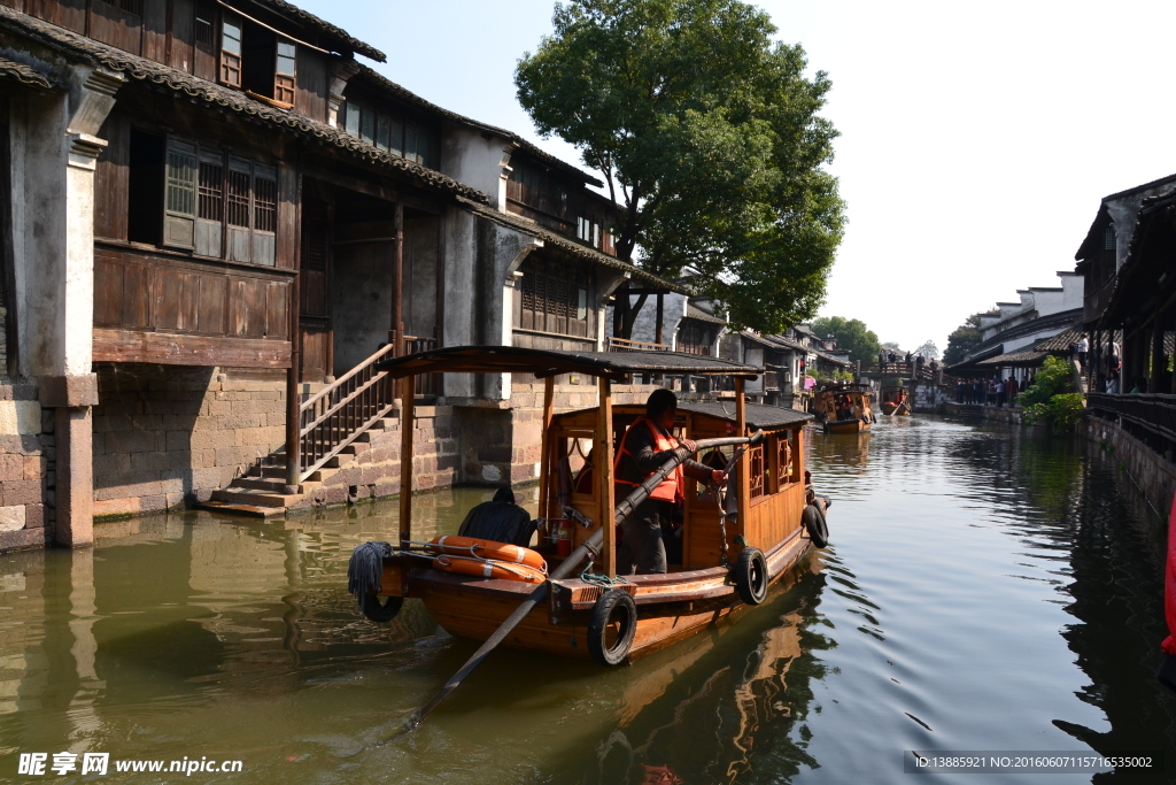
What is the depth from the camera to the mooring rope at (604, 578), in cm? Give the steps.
Edges: (586, 563), (627, 583)
Real span parallel to the image plane ≈ 32.2 cm
Span in the image = √((627 - 586)² + (583 - 563)²) = 46 px
Focal length ≈ 840 px
Depth = focal length · real span / span in the image = 840 · 32.2 / 46 = 588.0 cm
